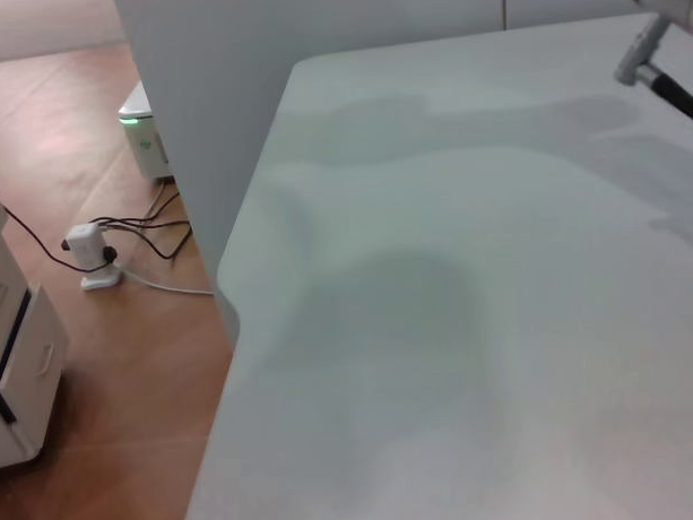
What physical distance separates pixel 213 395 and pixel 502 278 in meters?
1.03

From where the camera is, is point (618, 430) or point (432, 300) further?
point (432, 300)

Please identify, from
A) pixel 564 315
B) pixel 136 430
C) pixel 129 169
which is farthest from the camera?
pixel 129 169

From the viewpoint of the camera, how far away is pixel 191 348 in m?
1.42

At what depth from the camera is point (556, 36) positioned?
633mm

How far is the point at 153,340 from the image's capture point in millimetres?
1453

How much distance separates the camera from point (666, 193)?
412 mm

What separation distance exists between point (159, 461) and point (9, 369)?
30.1 cm

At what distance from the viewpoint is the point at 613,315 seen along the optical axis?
0.33m

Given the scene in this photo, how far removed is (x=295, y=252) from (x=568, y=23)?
0.41 metres

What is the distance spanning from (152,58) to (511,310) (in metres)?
0.52

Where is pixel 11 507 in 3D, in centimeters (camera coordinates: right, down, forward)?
(-56.2, 41.6, 116.6)

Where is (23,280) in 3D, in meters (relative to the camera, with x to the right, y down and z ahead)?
(-0.611, 0.040, 1.317)

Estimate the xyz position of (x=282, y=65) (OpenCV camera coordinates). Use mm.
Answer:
(-66, -200, 705)

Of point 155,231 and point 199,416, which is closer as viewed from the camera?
point 199,416

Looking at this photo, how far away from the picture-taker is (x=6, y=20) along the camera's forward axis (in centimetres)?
333.2

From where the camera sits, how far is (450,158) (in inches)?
19.00

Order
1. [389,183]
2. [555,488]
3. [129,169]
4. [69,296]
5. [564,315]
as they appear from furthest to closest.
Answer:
[129,169], [69,296], [389,183], [564,315], [555,488]

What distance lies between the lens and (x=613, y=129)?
486mm

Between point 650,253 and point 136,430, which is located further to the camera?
point 136,430

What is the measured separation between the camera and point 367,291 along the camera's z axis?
0.37m

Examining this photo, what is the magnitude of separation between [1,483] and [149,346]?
365 millimetres

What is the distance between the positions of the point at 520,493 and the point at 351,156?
0.30 metres
